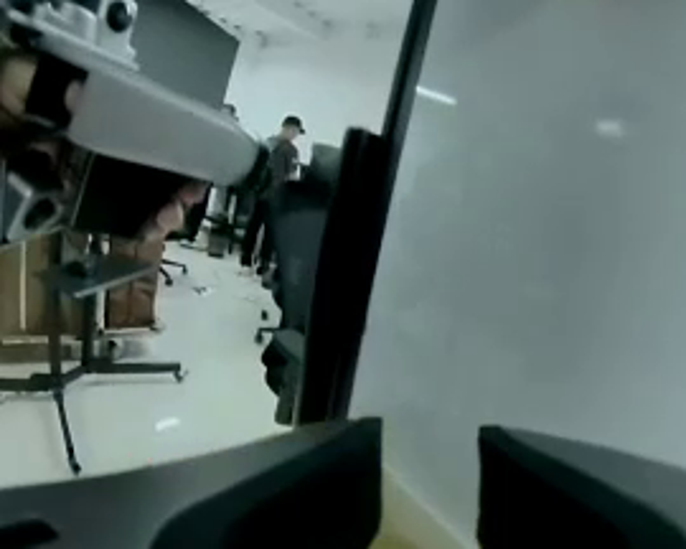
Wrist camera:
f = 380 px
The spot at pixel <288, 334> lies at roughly 1.1 m from the camera.
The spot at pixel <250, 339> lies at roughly 2.6 m from the camera.
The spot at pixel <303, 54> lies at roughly 4.3 m from the camera.
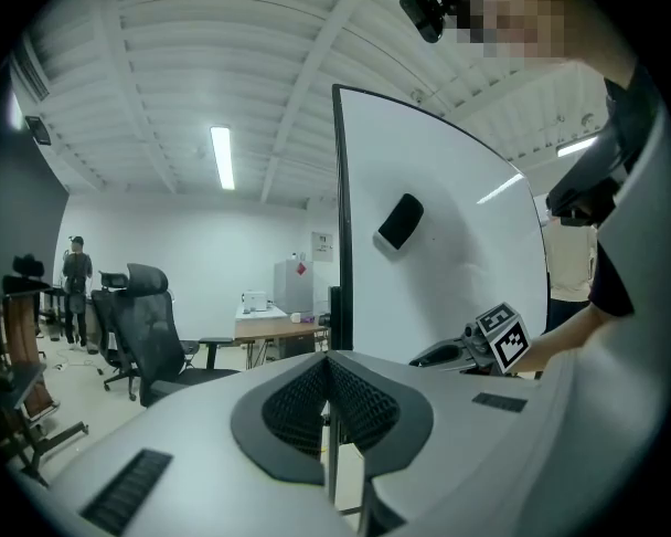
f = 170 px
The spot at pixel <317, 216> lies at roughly 3.3 m from the camera.
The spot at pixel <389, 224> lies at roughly 0.3 m from the camera.
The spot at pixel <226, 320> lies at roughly 2.5 m from the camera.
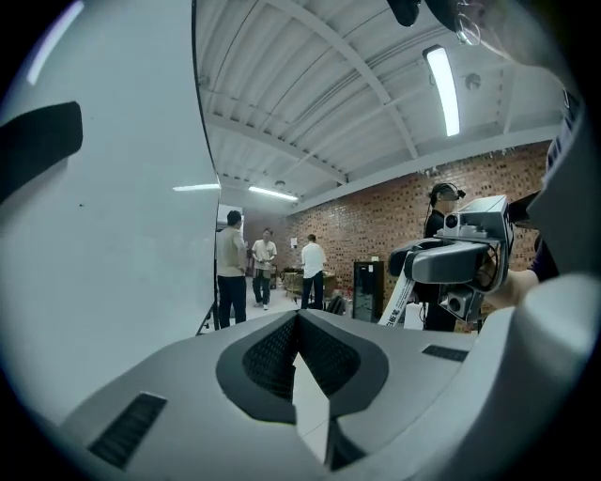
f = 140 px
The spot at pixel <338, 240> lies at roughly 3.2 m from the camera.
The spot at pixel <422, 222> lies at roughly 1.8 m from the camera.
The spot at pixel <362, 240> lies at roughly 2.7 m from the camera.
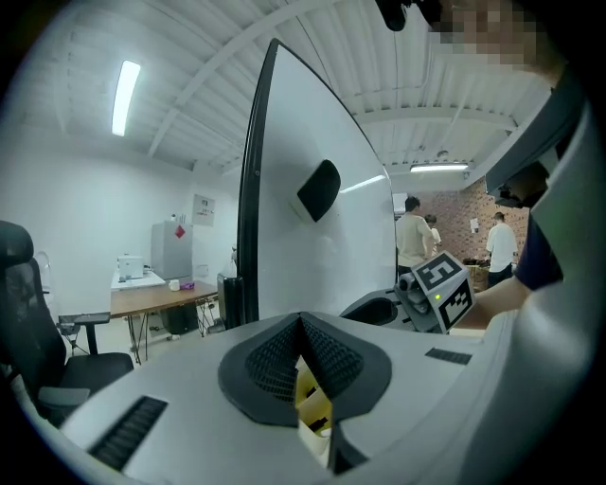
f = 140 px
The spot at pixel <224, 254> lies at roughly 3.0 m from the camera.
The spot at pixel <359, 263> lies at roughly 0.4 m from the camera.
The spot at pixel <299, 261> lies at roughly 0.2 m from the camera.
